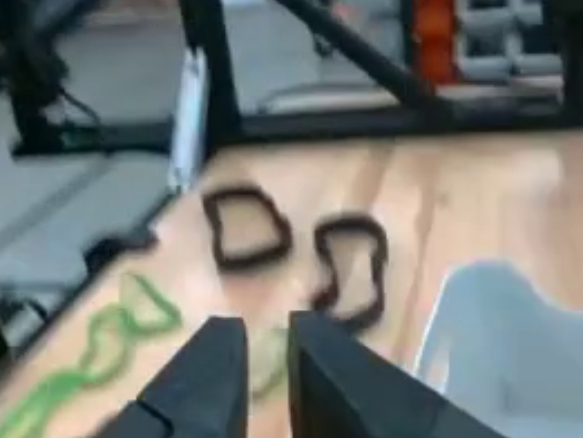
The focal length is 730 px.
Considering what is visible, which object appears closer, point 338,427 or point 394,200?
point 338,427

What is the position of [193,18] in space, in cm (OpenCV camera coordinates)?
(-9.8, -19.6, 70.3)

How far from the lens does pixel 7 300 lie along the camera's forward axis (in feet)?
1.434

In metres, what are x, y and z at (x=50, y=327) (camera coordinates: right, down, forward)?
(-0.162, 0.073, 0.468)

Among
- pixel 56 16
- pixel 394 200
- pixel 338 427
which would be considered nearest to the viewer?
pixel 338 427

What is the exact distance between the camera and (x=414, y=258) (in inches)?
19.58

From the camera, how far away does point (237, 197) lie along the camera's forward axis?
633 millimetres

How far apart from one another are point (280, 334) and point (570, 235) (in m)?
0.209

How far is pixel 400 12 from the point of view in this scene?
2424 mm

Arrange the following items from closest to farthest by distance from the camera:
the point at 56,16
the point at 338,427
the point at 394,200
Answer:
the point at 338,427 < the point at 394,200 < the point at 56,16

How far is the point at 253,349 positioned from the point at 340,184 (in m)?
0.250

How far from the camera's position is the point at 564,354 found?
12.83 inches

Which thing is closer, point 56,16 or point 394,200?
point 394,200

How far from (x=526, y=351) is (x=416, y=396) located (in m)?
0.271

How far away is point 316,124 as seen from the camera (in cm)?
74.7

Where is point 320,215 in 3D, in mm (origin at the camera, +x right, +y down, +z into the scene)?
(20, -3, 577)

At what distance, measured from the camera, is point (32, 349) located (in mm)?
443

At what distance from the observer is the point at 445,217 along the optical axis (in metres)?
0.549

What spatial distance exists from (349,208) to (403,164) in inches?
3.81

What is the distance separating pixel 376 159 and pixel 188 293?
259 millimetres

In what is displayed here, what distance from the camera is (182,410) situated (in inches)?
2.82

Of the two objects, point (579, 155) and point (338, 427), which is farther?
point (579, 155)

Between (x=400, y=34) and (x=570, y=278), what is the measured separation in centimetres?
213.6
